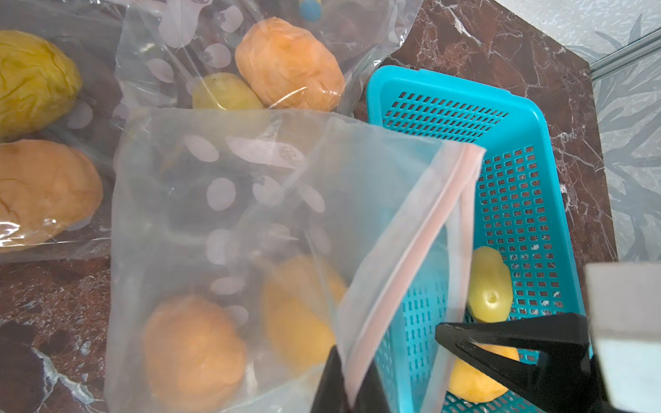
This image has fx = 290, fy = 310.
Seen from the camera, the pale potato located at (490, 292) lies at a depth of 13.2 inches.
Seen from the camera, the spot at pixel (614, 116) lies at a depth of 25.5 inches.
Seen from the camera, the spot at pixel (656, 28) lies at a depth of 22.5 inches.
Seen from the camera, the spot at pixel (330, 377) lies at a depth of 3.1 inches.
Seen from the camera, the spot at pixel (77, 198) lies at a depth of 8.2 inches.
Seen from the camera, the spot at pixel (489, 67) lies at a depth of 19.2 inches.
